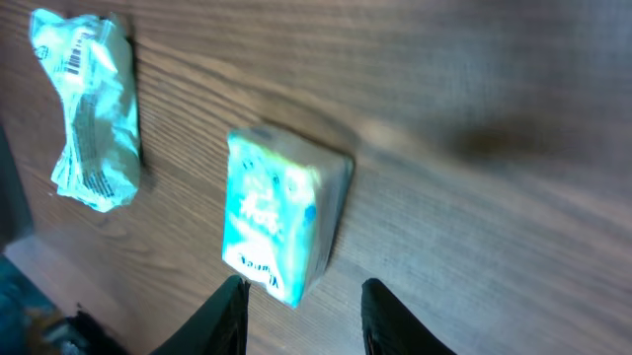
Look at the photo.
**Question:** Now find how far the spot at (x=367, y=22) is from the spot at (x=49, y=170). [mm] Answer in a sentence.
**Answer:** The distance from the spot at (x=49, y=170) to the spot at (x=367, y=22) is 345mm.

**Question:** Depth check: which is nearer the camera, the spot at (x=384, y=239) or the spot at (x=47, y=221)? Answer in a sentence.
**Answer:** Comparing the spot at (x=384, y=239) with the spot at (x=47, y=221), the nearer to the camera is the spot at (x=384, y=239).

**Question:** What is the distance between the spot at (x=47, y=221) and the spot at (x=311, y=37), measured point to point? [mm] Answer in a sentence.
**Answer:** In the real scene, the spot at (x=47, y=221) and the spot at (x=311, y=37) are separated by 401mm, point to point.

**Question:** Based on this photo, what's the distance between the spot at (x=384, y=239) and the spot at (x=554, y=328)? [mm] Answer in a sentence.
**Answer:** The vector from the spot at (x=384, y=239) to the spot at (x=554, y=328) has a length of 70mm.

